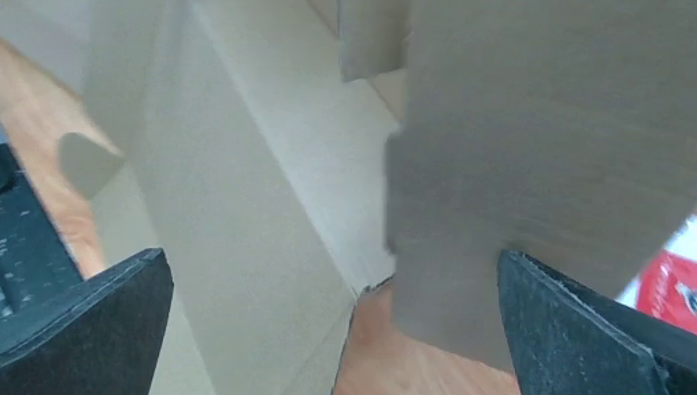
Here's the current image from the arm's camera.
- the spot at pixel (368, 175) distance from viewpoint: 0.279 m
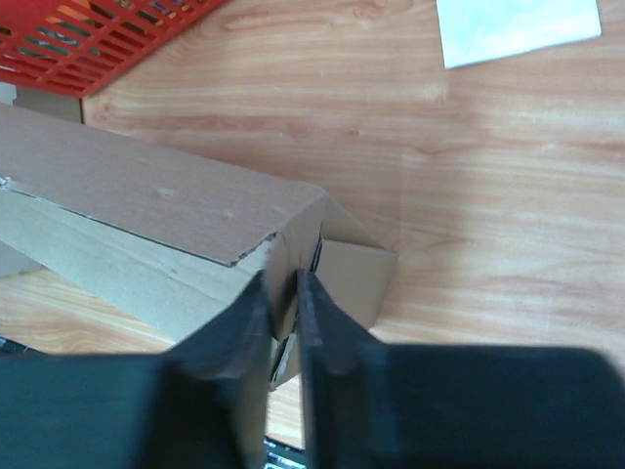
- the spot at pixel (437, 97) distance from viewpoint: 0.314 m
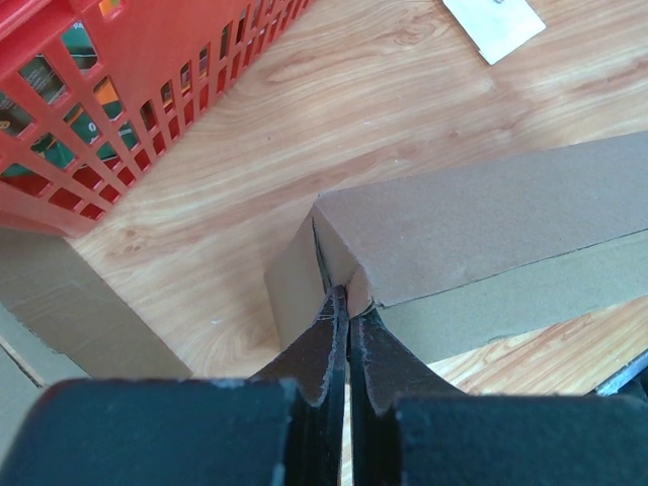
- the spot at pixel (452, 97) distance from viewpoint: 0.392 m
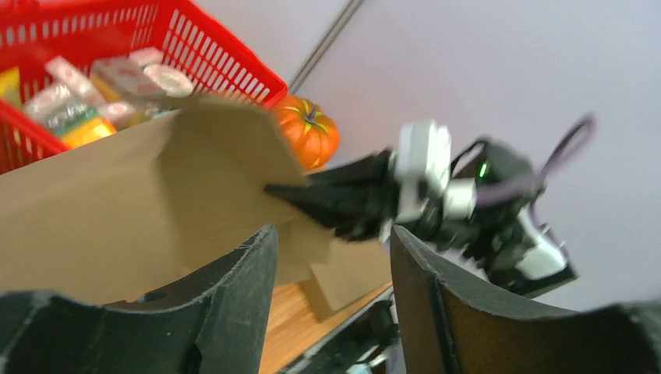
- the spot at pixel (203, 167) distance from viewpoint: 0.275 m
